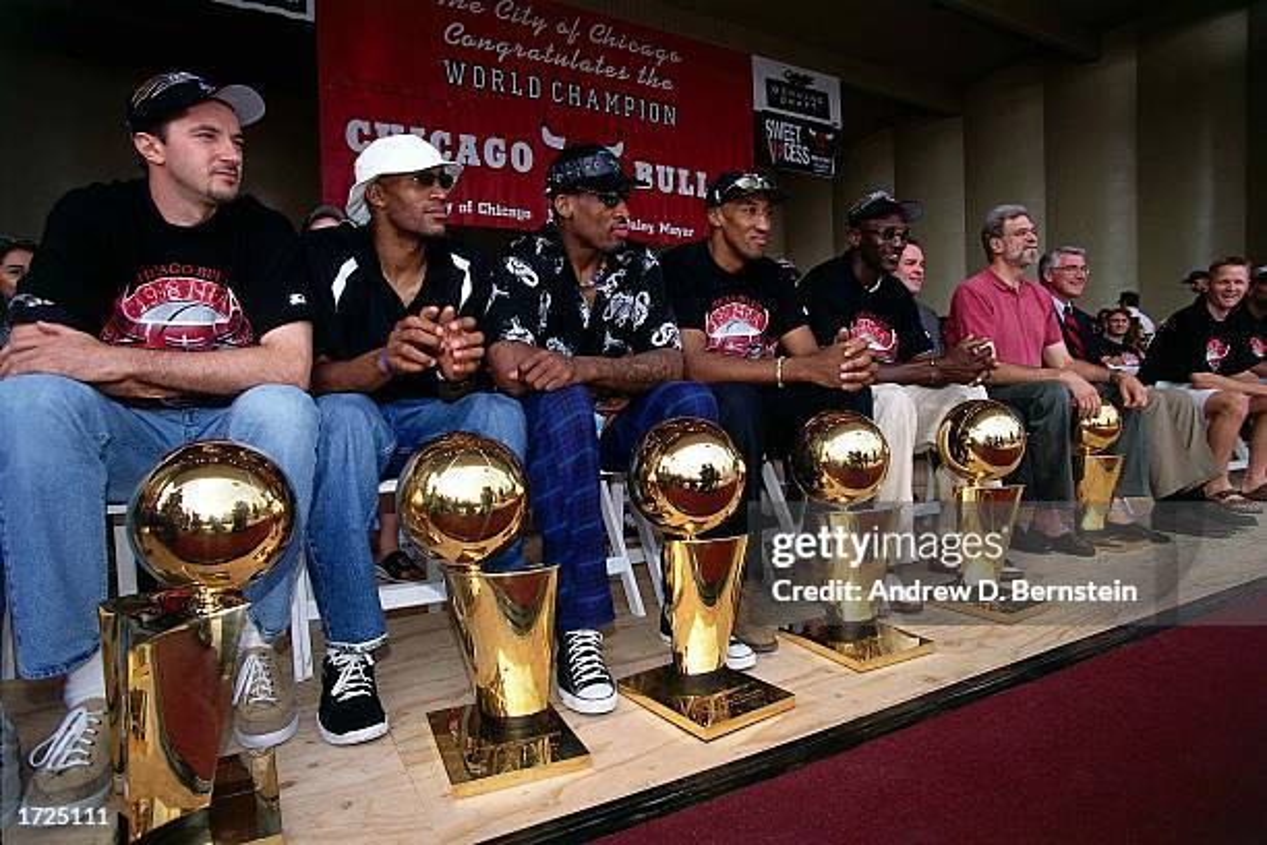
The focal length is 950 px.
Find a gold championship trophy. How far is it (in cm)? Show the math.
Location: (487, 618)
Edges: (458, 431), (520, 783)
Apparent size = sqrt((520 - 458)**2 + (783 - 431)**2) = 357 px
Physical size ~ 59.9 cm
Depth = focal length * physical size / apparent size = 950 * 59.9 / 357 = 159.4 cm
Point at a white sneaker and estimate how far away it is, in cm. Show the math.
Location: (71, 765)
Edges: (40, 825), (104, 701)
Apparent size = sqrt((104 - 40)**2 + (825 - 701)**2) = 140 px
Physical size ~ 22.5 cm
Depth = focal length * physical size / apparent size = 950 * 22.5 / 140 = 152.7 cm
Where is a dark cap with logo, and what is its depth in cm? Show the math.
Location: (187, 96)
Edges: (129, 100), (261, 98)
Apparent size = sqrt((261 - 129)**2 + (100 - 98)**2) = 132 px
Physical size ~ 26.7 cm
Depth = focal length * physical size / apparent size = 950 * 26.7 / 132 = 192.2 cm
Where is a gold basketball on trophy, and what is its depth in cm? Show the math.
Location: (212, 516)
Edges: (131, 541), (292, 493)
Apparent size = sqrt((292 - 131)**2 + (541 - 493)**2) = 168 px
Physical size ~ 24.2 cm
Depth = focal length * physical size / apparent size = 950 * 24.2 / 168 = 136.8 cm
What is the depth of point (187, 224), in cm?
199.1
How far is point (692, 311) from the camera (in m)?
2.641
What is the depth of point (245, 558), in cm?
139.4
